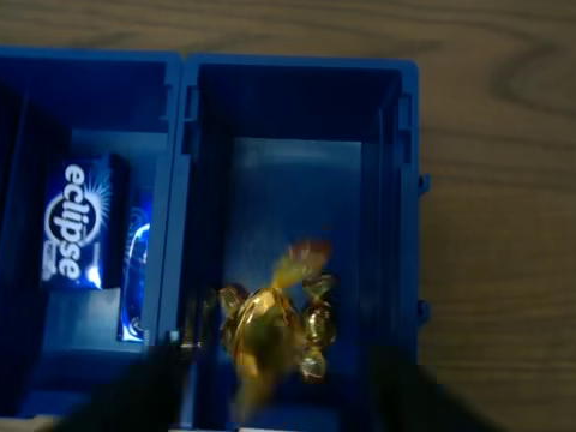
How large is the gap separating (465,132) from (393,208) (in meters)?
0.12

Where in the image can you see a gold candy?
(261, 336)

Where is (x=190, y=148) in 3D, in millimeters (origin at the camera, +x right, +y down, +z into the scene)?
(-41, -29, 165)

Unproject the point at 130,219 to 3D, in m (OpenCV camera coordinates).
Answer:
(-0.091, 0.002, 0.224)

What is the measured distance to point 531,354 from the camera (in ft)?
0.75

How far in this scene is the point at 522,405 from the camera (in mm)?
75

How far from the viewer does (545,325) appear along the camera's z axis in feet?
0.76

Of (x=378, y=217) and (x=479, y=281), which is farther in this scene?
(x=479, y=281)

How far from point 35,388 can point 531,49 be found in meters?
0.31

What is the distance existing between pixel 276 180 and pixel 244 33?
0.339ft

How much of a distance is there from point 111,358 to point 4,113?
0.453 feet

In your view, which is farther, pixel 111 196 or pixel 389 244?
pixel 111 196

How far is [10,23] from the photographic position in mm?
256

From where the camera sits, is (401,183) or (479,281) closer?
(401,183)

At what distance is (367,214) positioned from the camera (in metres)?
0.22

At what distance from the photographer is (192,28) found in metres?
0.26

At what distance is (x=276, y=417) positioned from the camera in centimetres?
19.2

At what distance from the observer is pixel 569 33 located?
261 millimetres
